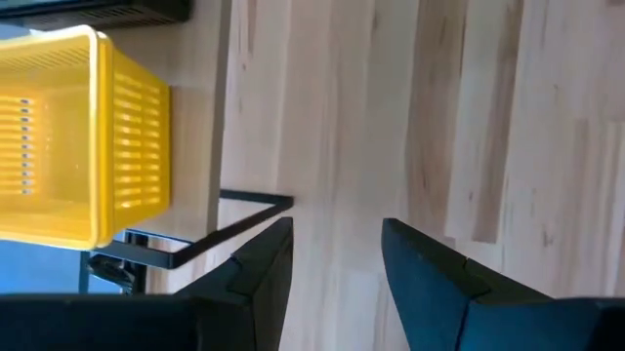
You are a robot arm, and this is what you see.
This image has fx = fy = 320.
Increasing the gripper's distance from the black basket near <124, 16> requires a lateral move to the right.
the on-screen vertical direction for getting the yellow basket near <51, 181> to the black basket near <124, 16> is up
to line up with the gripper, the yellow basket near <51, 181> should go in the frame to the right.
